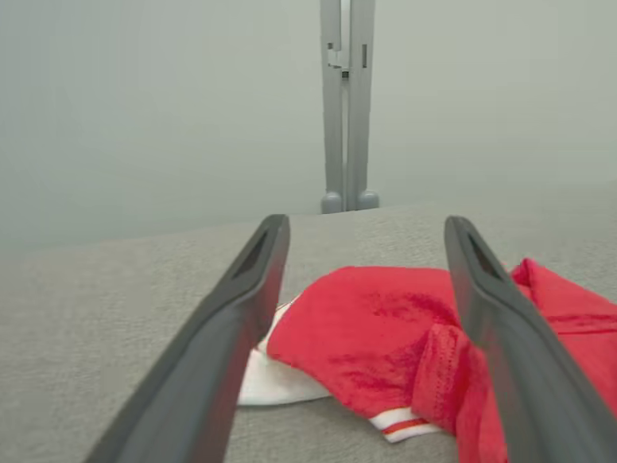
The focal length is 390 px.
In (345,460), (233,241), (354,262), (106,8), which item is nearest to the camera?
(345,460)

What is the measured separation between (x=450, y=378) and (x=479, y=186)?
2.065ft

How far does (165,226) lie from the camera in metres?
0.698

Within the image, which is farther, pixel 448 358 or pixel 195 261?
pixel 195 261

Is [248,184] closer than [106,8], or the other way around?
[106,8]

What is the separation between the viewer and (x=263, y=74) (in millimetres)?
589

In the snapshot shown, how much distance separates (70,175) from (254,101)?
30.6 centimetres

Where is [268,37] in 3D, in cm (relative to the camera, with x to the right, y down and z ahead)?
(-5.9, -28.7, 56.3)

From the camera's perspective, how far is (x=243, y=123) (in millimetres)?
625

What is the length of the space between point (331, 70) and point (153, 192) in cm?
35.1

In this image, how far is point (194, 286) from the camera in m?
0.313

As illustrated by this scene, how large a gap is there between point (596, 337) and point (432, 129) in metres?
0.540

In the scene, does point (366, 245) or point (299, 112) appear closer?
point (366, 245)

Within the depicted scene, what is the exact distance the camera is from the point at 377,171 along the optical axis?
695 mm

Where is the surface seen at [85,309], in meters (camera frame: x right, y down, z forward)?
(-0.161, 0.056, 0.301)

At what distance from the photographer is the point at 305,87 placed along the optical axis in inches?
23.90

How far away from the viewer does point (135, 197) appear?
66.5cm

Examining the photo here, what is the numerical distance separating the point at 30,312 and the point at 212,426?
0.304 metres

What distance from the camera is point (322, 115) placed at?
634mm

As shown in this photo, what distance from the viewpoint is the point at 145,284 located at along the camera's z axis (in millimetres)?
321

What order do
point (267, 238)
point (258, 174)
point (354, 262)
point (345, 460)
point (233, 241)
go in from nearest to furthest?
point (267, 238), point (345, 460), point (354, 262), point (233, 241), point (258, 174)

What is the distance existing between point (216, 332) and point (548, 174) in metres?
0.859

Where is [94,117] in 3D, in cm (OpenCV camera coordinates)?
(-31.3, -16.9, 59.2)
